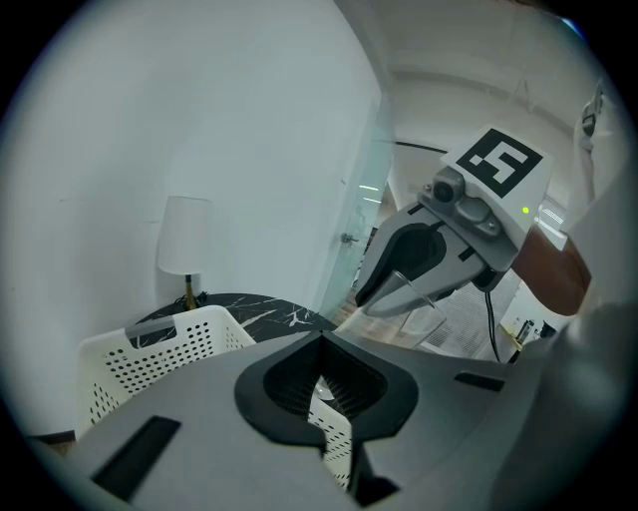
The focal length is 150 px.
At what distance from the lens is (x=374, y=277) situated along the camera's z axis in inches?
4.99

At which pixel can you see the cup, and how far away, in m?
[417,308], 0.096 m

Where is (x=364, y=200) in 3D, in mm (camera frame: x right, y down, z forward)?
(415, -518, 1295)

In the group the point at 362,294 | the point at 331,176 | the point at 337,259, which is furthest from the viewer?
the point at 337,259

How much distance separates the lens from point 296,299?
3.466ft

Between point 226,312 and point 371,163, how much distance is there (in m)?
1.516

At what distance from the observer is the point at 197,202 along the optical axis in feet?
0.942

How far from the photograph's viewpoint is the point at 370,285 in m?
0.126

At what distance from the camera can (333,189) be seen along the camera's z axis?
0.953 metres

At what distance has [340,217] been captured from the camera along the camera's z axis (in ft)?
3.771

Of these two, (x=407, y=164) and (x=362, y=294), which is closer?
(x=362, y=294)

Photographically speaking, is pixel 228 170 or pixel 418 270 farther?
pixel 228 170

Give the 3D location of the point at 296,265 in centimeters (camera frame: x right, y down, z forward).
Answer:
(-14.1, 5.9, 93.0)

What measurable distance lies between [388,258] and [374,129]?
1558mm

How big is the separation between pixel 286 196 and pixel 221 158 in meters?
0.336

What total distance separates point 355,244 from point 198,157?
1315 mm

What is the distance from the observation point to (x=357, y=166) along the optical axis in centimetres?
108.8

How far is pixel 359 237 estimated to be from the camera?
4.747 ft
